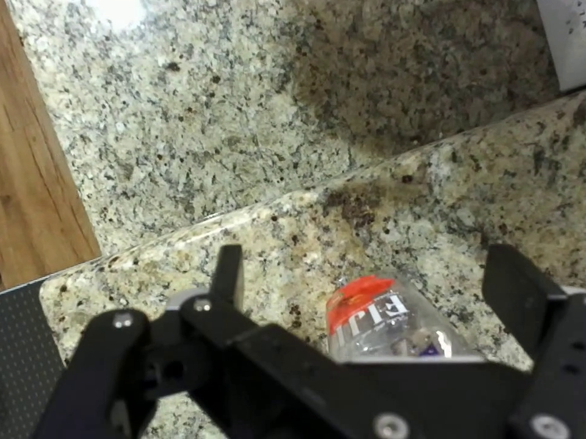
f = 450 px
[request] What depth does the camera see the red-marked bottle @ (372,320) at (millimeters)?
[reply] Around 214mm.
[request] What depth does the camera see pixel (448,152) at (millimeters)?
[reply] Around 303mm.
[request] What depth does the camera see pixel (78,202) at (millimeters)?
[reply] Around 1276mm.
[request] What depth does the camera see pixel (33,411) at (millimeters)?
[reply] Around 1324mm.
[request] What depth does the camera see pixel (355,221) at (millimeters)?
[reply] Around 309mm.
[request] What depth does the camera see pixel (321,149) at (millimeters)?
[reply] Around 419mm.
